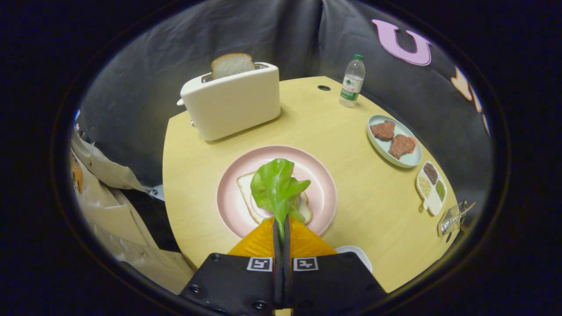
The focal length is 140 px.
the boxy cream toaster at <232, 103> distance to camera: 262 millimeters
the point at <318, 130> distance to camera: 362 millimeters
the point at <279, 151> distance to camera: 283 millimeters
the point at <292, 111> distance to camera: 406 millimeters
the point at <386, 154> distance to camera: 277 millimeters
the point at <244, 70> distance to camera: 238 millimeters
